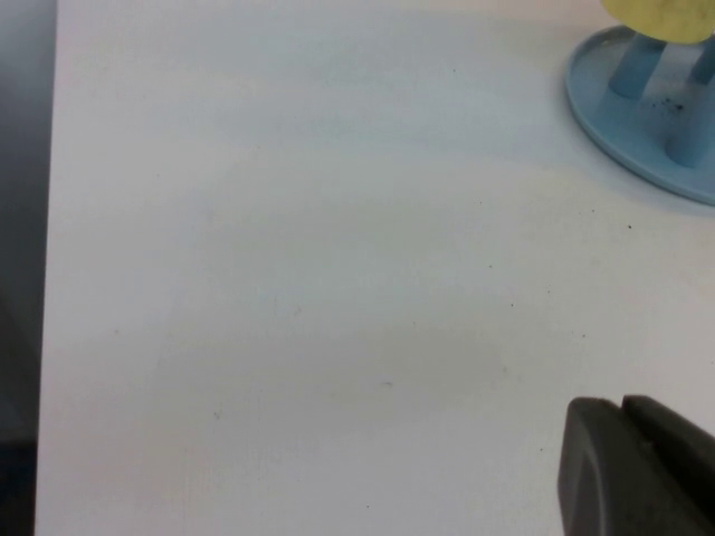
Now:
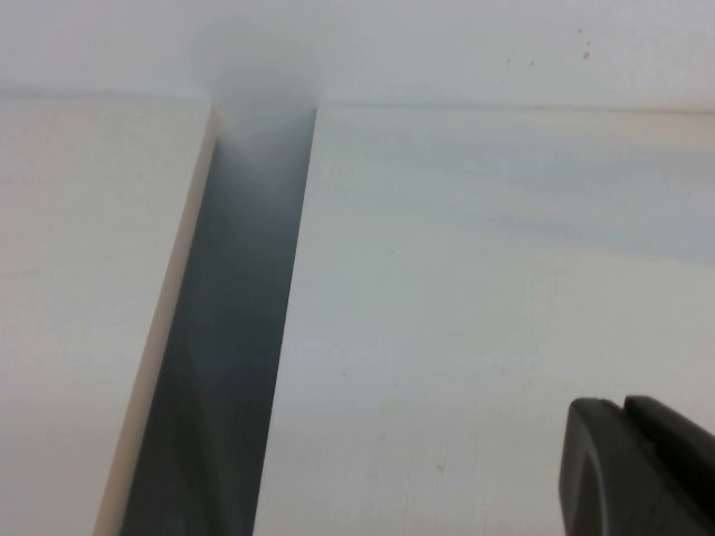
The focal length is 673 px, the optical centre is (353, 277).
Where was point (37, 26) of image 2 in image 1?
out of view
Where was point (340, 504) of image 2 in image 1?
[123, 478]
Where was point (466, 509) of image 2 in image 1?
[244, 459]
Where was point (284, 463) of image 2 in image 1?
[62, 447]
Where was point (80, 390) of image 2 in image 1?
out of view
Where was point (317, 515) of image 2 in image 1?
[101, 494]
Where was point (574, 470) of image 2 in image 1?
on the gripper
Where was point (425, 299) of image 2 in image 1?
[198, 237]
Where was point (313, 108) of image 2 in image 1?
out of view
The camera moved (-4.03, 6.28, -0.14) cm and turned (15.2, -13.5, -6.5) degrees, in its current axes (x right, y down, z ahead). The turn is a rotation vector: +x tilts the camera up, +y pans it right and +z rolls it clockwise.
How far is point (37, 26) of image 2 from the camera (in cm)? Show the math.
Match in image 1: out of view, so can't triangulate
Depth: about 55.1 cm
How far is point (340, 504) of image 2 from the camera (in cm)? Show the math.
Match in image 1: (123, 478)
Lens distortion: small
Without the rotation = (123, 478) rotated by (-15.2, 13.5, 6.5) degrees = (241, 654)
Disparity in y = 654 - 504 = 150 px
Pixels from centre = 654 - 277 = 377 px
Depth = (focal length * move down - pixels from centre * move ahead) / disparity = (673 * 6.28 - 377 * (-0.14)) / 150 = (4226.44 - (-52.78)) / 150 = 4279.22 / 150 = 28.5 cm
